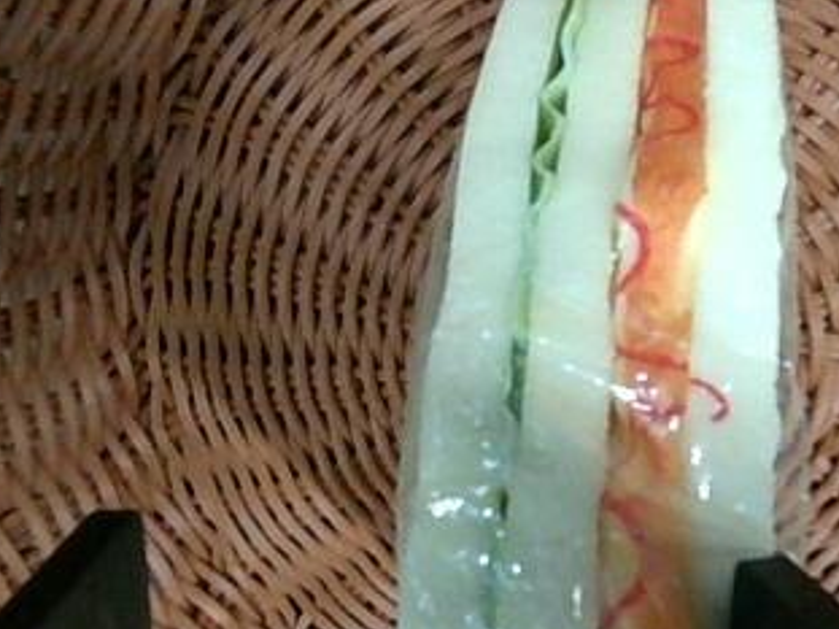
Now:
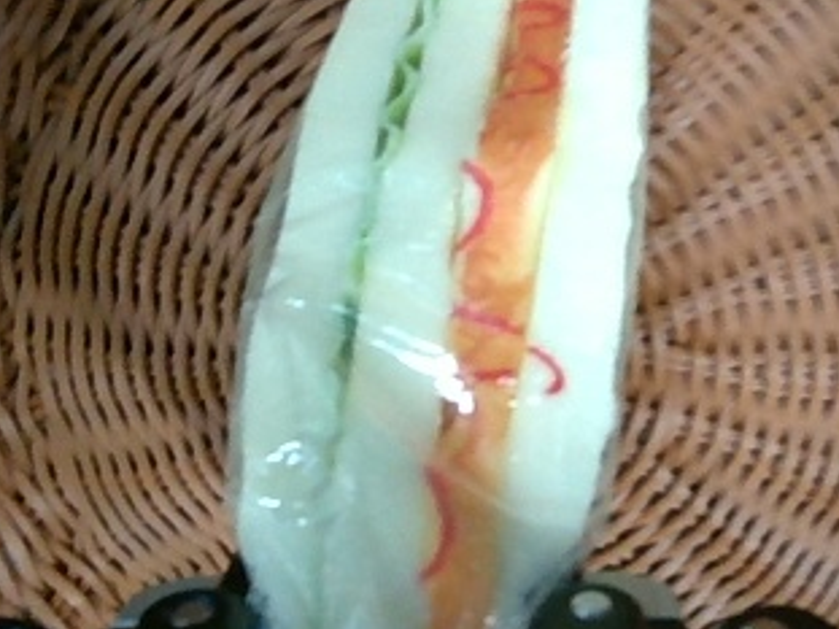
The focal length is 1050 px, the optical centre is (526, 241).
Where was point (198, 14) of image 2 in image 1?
[326, 18]
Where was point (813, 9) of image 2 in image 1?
out of view
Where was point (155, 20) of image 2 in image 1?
[281, 26]
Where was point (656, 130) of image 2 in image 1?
[807, 116]
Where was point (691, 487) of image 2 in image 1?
out of view
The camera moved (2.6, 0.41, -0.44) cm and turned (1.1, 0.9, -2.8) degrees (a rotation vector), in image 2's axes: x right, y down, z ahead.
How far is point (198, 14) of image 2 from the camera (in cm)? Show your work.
In image 1: (326, 18)
Lens distortion: small
Without the rotation = (326, 18) rotated by (-1.1, -0.9, 2.8) degrees = (320, 28)
Parallax in x = 320 - 198 = 122 px
Pixels from centre = 320 - 526 = -206 px
Depth = (focal length * move right - pixels from centre * move ahead) / parallax = (1050 * 2.6 - (-206) * (-0.44)) / 122 = (2730 - 90.64) / 122 = 2639.36 / 122 = 21.6 cm
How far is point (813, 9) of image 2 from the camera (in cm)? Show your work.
In image 1: out of view, so can't triangulate
Depth by eye ≈ 20.8 cm
